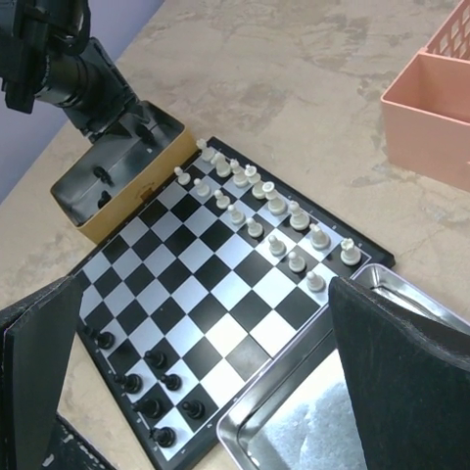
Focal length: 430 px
my fingertips and the small black pawn located at (169,379), less than 50 centimetres apart? Yes or no?
yes
Does the board located at (192,296) lie left or right of the jaws? Answer in a sentence.
Horizontally, the board located at (192,296) is offset from the gripper to the left.
How far are the tips of the gripper jaws from the silver tray located at (287,430)? Use centimeters. Answer in a sentence.
The distance from the fingertips to the silver tray located at (287,430) is 25.9 centimetres.
